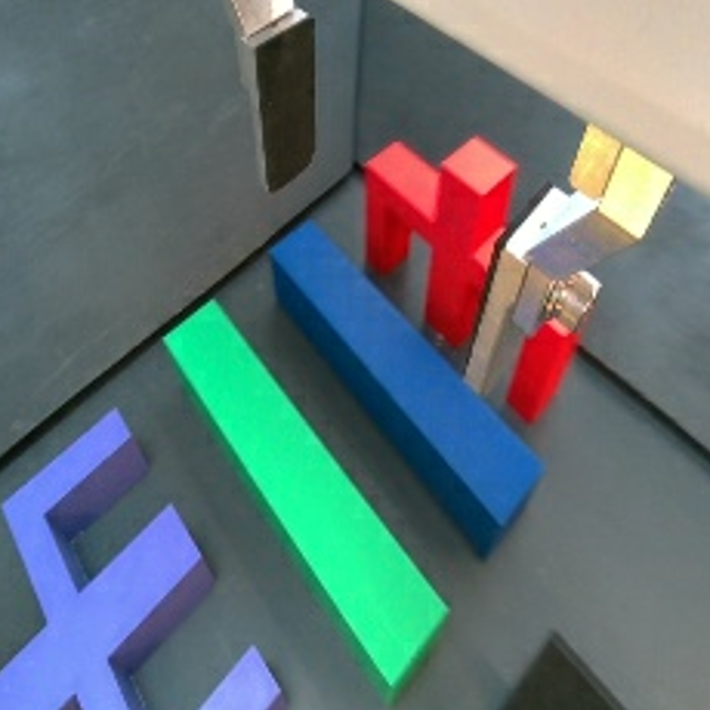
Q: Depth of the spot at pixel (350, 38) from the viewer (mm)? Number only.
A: 416
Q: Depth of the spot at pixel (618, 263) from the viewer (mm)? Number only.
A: 301
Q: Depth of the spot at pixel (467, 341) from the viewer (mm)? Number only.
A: 339
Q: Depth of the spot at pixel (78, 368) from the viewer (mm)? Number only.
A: 311
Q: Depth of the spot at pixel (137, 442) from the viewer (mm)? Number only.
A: 304
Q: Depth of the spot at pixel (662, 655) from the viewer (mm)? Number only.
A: 244
